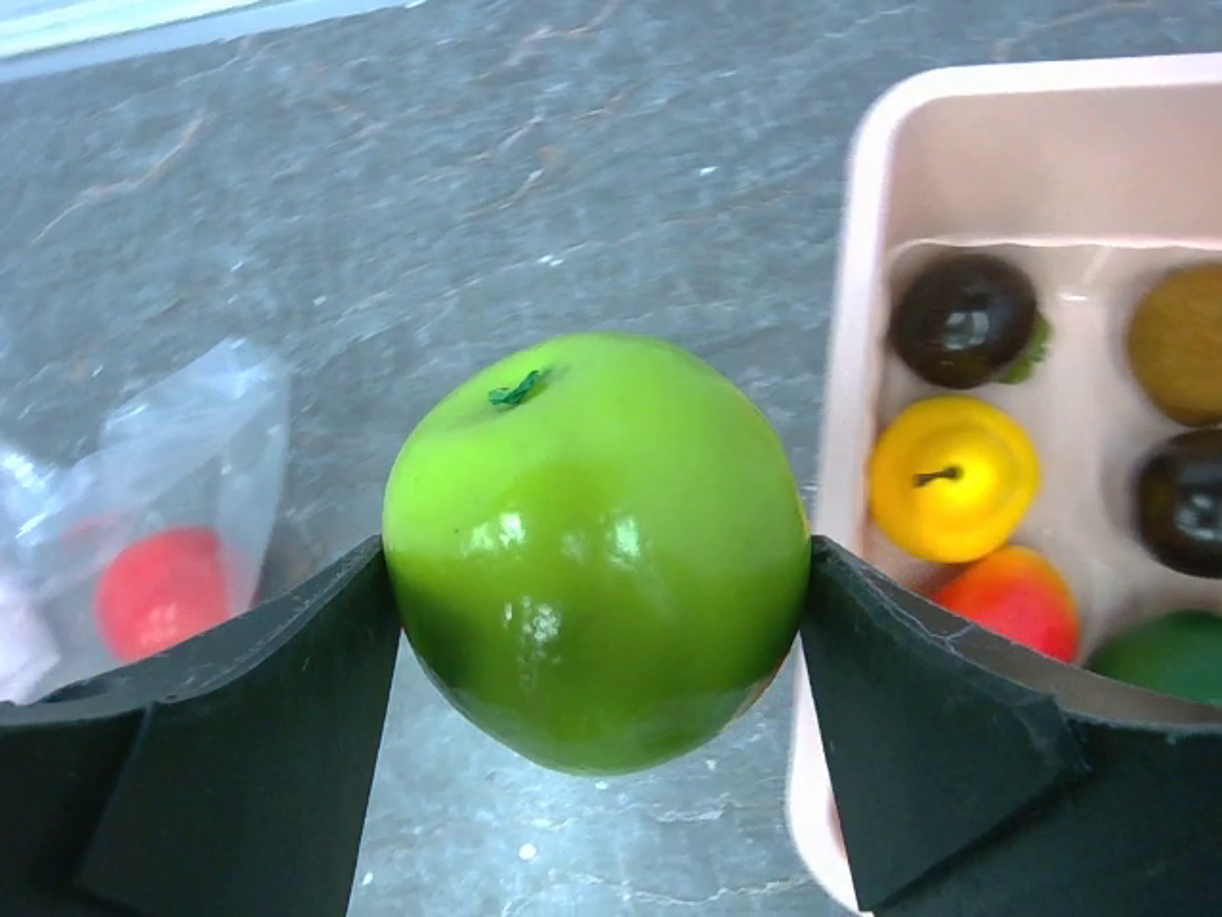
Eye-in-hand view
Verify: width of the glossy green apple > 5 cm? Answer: yes
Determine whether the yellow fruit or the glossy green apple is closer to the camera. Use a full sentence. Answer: Of the yellow fruit and the glossy green apple, the one in front from the camera's view is the glossy green apple.
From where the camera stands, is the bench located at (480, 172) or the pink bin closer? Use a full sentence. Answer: Of the bench and the pink bin, nearest the camera position is the pink bin.
